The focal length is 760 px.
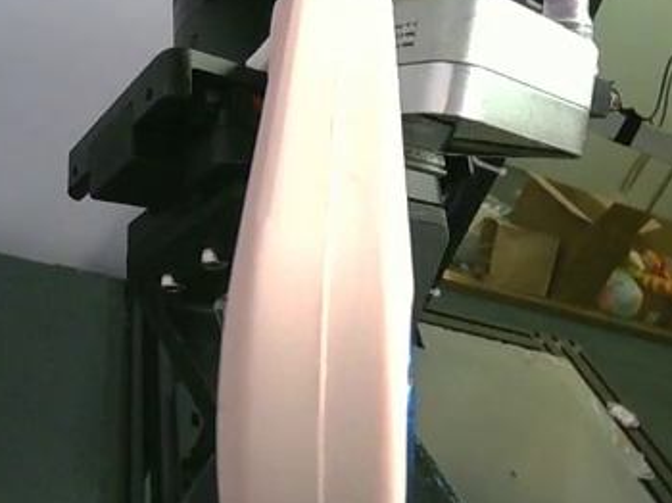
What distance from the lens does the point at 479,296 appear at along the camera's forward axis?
3.09 m

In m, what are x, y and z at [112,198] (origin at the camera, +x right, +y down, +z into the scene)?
(-0.056, -0.013, 0.188)

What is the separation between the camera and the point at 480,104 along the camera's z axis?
13.4 cm

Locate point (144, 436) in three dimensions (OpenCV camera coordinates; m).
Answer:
(-0.142, 0.137, 0.563)

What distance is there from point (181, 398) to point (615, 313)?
3.11 meters

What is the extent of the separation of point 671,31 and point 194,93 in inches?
112.07

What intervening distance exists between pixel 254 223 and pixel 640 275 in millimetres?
3556

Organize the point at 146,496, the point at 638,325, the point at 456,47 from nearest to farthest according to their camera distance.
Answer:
the point at 456,47, the point at 146,496, the point at 638,325

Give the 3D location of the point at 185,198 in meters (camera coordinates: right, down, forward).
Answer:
(-0.037, -0.013, 0.183)

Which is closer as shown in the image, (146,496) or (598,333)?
(146,496)

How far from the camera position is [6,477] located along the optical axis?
0.48 meters

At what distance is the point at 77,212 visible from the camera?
2.345ft

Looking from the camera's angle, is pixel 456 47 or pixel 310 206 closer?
pixel 310 206

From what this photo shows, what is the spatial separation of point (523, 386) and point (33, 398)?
1.755ft

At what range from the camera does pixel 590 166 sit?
305.2cm

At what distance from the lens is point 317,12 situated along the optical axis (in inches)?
3.30

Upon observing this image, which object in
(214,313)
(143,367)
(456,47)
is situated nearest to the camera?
(456,47)

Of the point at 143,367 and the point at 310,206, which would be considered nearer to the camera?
the point at 310,206

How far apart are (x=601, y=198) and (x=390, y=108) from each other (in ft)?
10.68

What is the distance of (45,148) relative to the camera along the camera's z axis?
0.68 m

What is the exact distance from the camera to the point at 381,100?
0.07 metres

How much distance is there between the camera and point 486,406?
797mm

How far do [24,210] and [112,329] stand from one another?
154 mm
